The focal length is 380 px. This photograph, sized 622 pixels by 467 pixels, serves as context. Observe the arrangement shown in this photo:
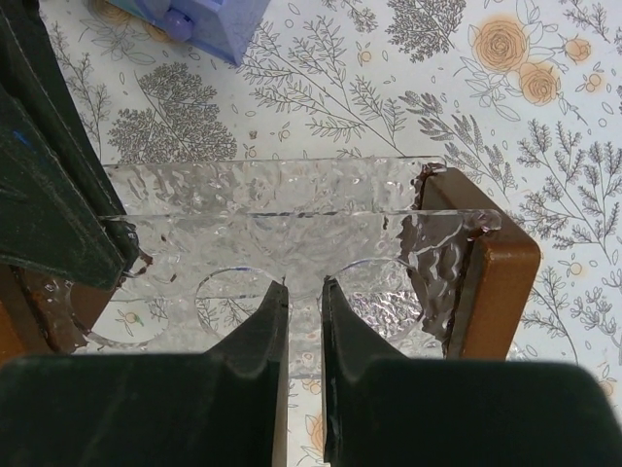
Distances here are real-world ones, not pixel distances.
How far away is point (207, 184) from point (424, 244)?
109mm

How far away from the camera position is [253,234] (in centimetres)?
13.7

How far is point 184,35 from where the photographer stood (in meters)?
0.246

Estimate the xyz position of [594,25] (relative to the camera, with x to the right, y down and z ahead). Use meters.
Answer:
(0.210, -0.157, 0.281)

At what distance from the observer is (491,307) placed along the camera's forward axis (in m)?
0.129

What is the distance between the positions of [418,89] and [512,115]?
73 mm

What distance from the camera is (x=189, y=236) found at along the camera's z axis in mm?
136

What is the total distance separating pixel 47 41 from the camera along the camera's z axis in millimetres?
111

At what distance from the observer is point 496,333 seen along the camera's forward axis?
13.5 centimetres

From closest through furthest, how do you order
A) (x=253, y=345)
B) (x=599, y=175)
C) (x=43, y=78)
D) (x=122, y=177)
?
1. (x=253, y=345)
2. (x=43, y=78)
3. (x=122, y=177)
4. (x=599, y=175)

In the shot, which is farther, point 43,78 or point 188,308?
point 188,308

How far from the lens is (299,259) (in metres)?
0.143

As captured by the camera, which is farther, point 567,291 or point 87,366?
point 567,291

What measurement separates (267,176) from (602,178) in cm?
25.7

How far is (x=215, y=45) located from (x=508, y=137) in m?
0.222

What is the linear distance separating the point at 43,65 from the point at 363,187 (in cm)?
13.6

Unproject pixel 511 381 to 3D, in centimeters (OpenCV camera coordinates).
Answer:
(1.7, 1.3, 3.3)

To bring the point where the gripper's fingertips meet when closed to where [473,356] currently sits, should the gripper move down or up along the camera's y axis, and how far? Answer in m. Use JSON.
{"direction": "down", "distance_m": 0.025}

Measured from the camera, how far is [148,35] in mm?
283

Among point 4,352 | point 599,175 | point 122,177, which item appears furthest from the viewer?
point 599,175

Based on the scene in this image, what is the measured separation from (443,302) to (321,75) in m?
0.206

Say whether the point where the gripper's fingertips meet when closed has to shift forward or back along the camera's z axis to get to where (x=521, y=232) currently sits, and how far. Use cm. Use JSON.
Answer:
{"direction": "back", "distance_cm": 2.1}

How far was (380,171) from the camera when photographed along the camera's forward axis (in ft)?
0.625

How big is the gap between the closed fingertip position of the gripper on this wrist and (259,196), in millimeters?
64

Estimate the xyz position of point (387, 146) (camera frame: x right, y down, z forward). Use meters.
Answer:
(0.056, -0.068, 0.283)

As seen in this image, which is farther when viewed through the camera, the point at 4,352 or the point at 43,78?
the point at 4,352

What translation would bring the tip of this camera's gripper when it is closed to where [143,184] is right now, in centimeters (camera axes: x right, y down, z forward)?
(-7.8, -4.4, 3.1)
